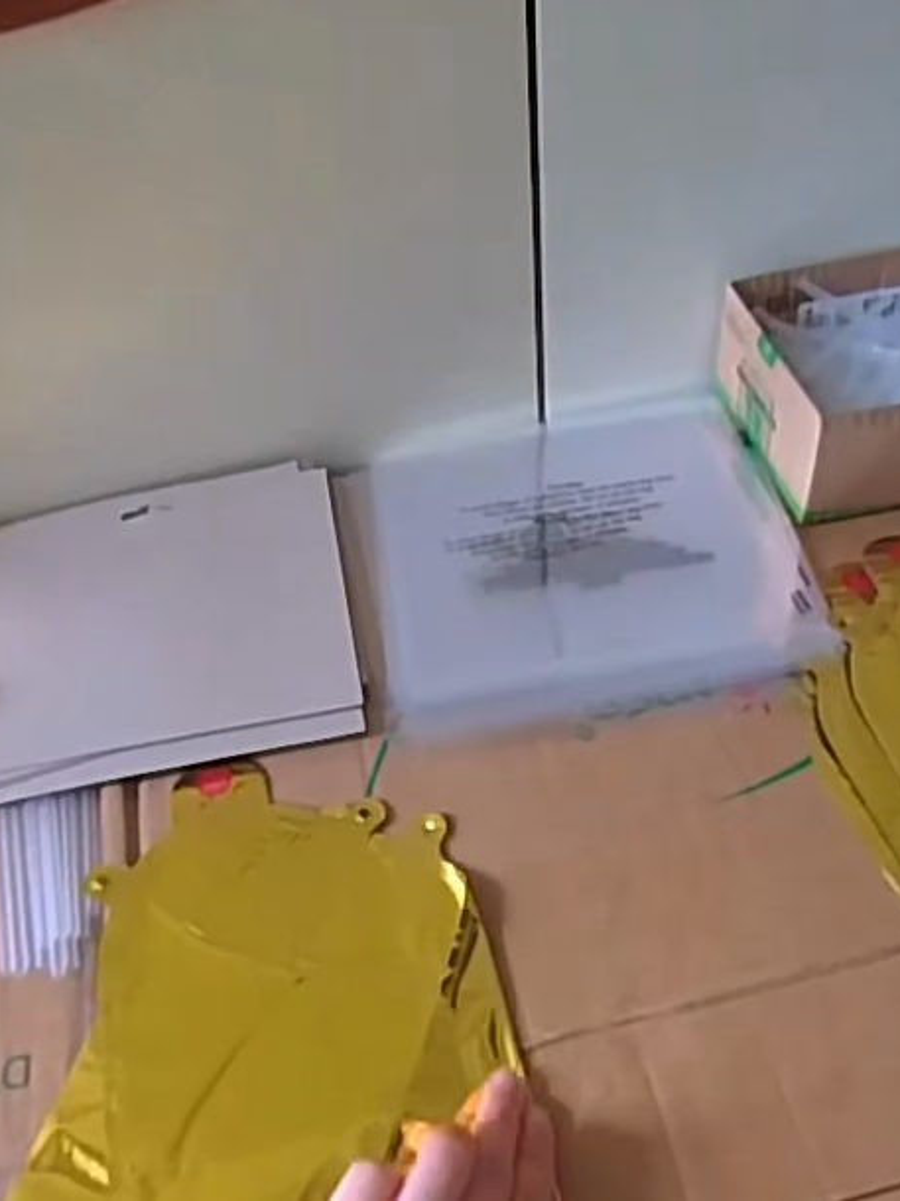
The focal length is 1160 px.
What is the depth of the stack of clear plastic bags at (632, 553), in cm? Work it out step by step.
Edge pixels: (381, 616), (799, 538)
Actual size: about 22.0 cm
Size in the image = sqrt((799 - 381)^2 + (616 - 538)^2) = 425 px
Depth = focal length * actual size / size in the image = 1160 * 22.0 / 425 = 60.0 cm
